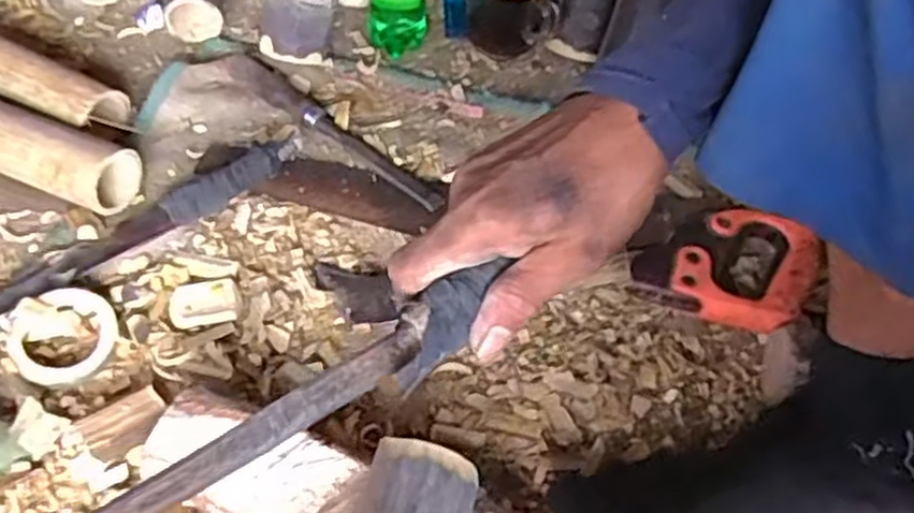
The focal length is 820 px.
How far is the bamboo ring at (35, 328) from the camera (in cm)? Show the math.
Edges: (4, 338), (119, 338)
Real size ≈ 8.2 cm
Size in the image = 119 - 4 = 115 px
Distance = focal length × real size / size in the image = 820 × 8.2 / 115 = 58.5 cm
